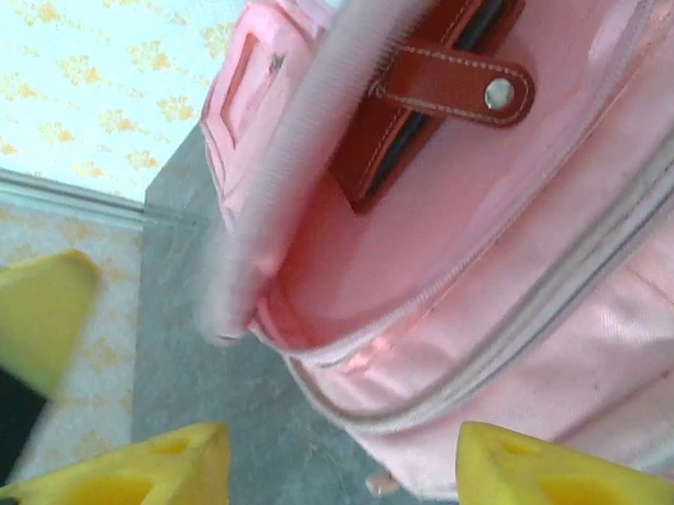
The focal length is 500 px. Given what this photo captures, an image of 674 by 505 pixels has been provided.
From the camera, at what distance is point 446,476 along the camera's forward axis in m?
0.183

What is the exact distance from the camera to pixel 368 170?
217 millimetres

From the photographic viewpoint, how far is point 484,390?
0.563 ft

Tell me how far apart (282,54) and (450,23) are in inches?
5.70

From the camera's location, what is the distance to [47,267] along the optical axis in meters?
0.141

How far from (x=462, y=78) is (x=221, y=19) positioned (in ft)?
1.569

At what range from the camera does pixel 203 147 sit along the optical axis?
2.238 feet

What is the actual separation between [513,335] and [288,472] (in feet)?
0.982

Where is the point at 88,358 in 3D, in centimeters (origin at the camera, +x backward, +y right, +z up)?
(-78.7, -39.2, -16.8)

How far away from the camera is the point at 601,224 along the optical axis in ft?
0.473

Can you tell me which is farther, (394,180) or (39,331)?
(394,180)

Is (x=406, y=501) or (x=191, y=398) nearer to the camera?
(x=406, y=501)

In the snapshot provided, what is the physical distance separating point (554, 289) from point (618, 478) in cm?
9.0

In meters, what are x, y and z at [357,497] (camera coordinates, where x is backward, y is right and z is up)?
(-0.333, 0.014, -0.165)

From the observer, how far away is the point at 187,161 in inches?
28.54

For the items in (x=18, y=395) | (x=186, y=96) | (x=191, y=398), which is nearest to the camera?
(x=18, y=395)

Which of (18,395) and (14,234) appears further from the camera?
(14,234)

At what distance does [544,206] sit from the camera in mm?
155

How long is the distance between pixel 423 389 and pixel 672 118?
0.368ft

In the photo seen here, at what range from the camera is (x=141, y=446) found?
0.259ft

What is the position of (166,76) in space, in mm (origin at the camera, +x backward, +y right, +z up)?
(-640, -217, 225)

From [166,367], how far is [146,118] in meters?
0.347

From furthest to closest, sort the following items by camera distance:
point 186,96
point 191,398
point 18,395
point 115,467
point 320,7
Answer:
point 186,96 → point 191,398 → point 320,7 → point 18,395 → point 115,467
